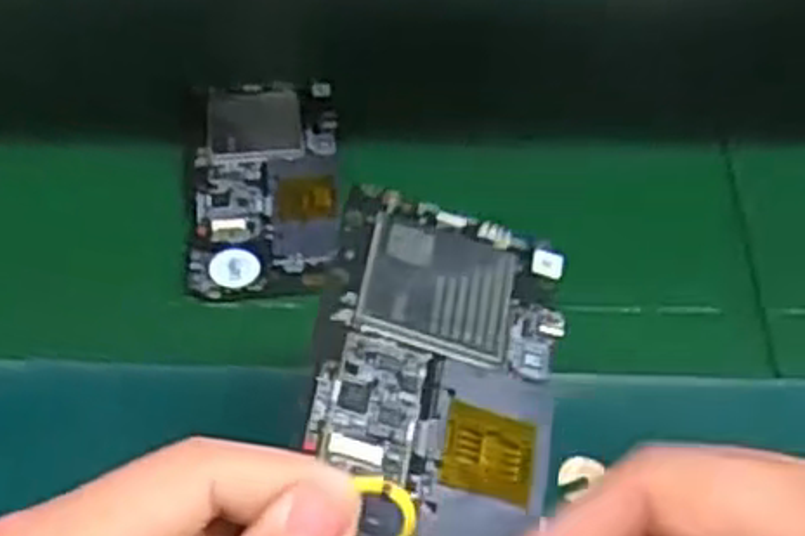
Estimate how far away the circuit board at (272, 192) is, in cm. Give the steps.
Edge pixels: (262, 84), (262, 298)
Physical size ≈ 9.1 cm
Apparent size = 298 - 84 = 214 px
Focal length ≈ 1110 px
Depth = focal length × physical size / apparent size = 1110 × 9.1 / 214 = 47.2 cm
